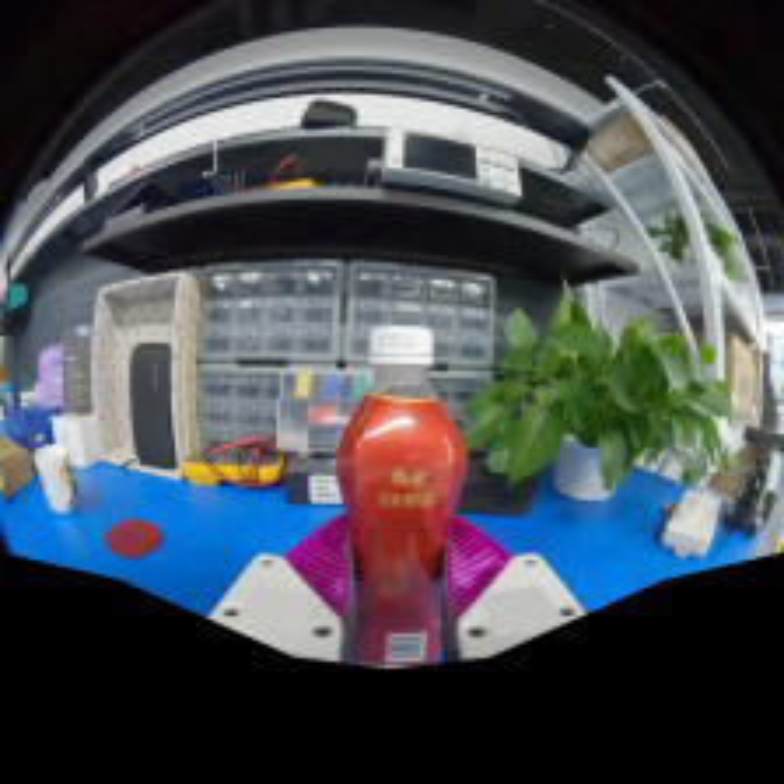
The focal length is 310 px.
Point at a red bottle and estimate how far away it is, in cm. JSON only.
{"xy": [400, 460], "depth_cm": 9.4}
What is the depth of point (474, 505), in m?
0.417
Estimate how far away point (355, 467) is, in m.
0.097
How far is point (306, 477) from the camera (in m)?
0.430
